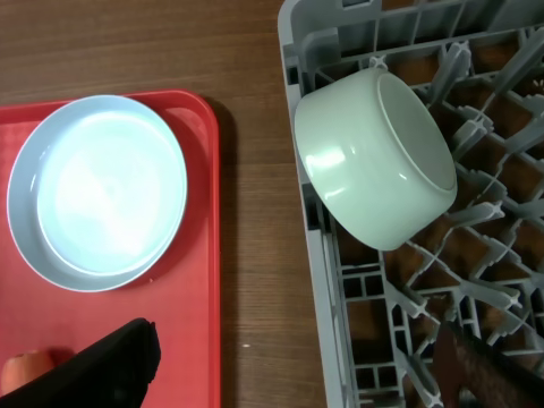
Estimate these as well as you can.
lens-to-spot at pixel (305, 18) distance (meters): 0.26
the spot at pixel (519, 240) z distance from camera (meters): 0.28
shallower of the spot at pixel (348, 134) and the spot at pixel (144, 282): spot at pixel (348, 134)
